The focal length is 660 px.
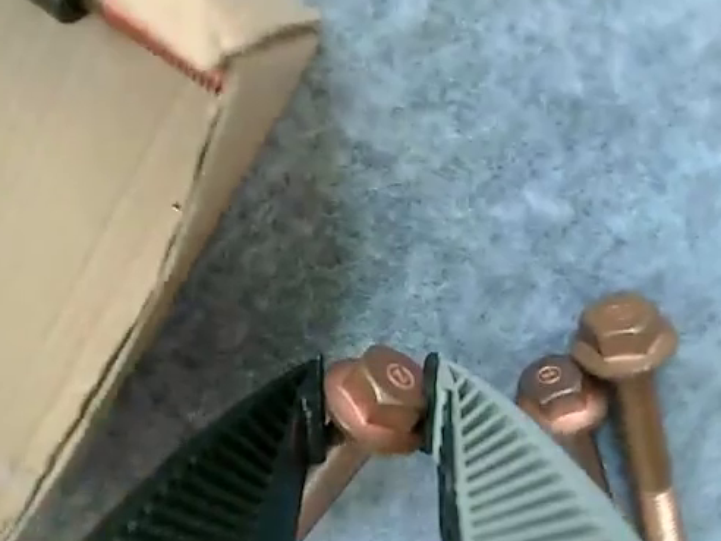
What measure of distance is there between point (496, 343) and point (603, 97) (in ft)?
0.169

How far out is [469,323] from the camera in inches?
5.27

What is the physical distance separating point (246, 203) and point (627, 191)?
7.0cm

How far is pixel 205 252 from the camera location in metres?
0.127

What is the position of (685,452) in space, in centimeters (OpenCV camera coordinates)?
(7.2, 4.0, 14.8)

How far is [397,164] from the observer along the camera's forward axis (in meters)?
0.120

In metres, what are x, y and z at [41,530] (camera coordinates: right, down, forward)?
(-0.076, 0.062, 0.159)

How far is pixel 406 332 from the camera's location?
0.134 meters

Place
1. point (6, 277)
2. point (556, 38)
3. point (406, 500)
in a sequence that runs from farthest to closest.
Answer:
point (406, 500), point (6, 277), point (556, 38)

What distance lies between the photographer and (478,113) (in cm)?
11.6

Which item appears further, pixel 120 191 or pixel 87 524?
pixel 87 524

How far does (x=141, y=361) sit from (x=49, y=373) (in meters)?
0.020

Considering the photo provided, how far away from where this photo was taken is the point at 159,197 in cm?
12.4

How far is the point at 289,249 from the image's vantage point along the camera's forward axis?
0.127m

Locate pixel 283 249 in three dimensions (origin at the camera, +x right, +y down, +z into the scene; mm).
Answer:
(-15, -4, 127)

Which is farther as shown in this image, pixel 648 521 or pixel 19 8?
pixel 648 521

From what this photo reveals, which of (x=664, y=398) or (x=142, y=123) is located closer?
(x=142, y=123)

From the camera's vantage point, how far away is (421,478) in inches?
5.93

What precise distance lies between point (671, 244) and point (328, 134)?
6.8 cm

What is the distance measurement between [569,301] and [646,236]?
0.062ft

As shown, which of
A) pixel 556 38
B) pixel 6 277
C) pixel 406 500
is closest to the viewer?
pixel 556 38

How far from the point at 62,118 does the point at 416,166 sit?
6.3 centimetres

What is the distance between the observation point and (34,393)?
0.142m
